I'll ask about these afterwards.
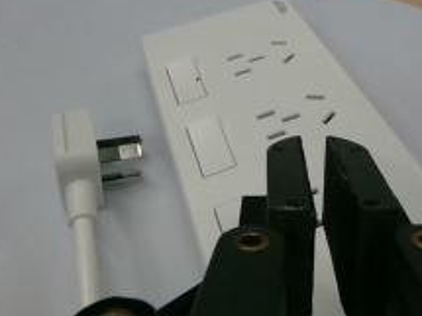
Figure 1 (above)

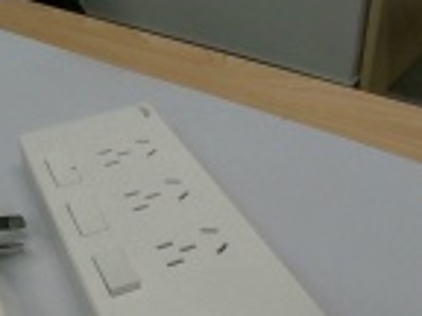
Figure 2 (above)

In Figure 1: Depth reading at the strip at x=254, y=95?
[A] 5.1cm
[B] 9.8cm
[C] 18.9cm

[C] 18.9cm

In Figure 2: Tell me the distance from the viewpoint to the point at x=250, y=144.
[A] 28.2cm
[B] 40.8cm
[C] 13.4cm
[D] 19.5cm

[B] 40.8cm

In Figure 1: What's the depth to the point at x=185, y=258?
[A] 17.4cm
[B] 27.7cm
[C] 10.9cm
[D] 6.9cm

[A] 17.4cm

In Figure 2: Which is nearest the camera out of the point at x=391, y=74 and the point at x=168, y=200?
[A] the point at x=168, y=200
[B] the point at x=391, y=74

[A] the point at x=168, y=200

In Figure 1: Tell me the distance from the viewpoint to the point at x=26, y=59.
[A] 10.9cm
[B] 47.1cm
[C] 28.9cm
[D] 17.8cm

[C] 28.9cm

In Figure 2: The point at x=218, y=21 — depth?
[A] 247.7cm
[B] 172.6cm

[B] 172.6cm

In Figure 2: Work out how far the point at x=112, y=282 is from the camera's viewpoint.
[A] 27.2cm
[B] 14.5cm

[A] 27.2cm

